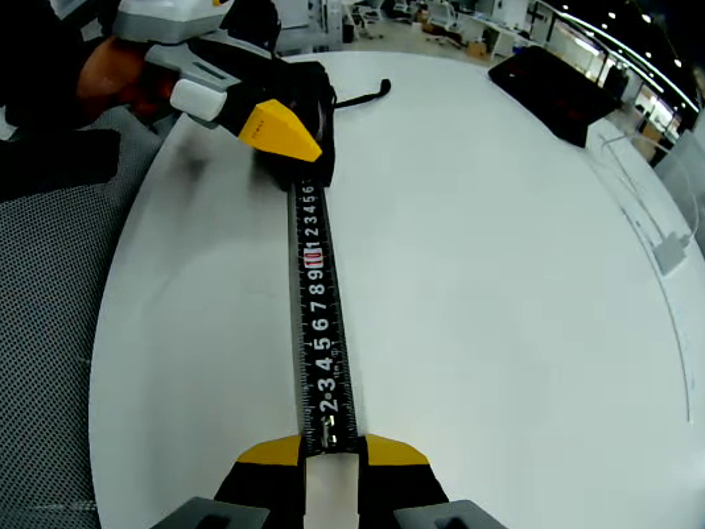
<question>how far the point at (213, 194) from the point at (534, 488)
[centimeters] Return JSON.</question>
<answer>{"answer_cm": 31.8}</answer>
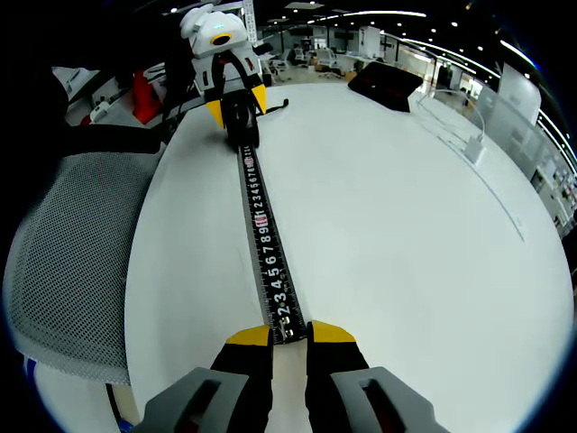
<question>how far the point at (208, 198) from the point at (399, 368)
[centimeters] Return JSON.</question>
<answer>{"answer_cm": 25.4}</answer>
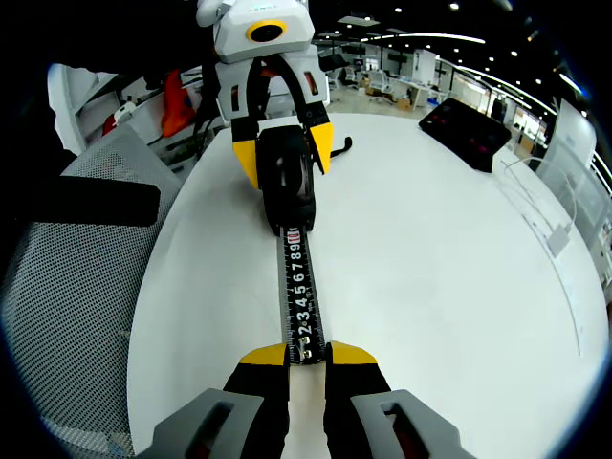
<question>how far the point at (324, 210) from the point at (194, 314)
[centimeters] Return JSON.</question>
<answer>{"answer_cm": 16.3}</answer>
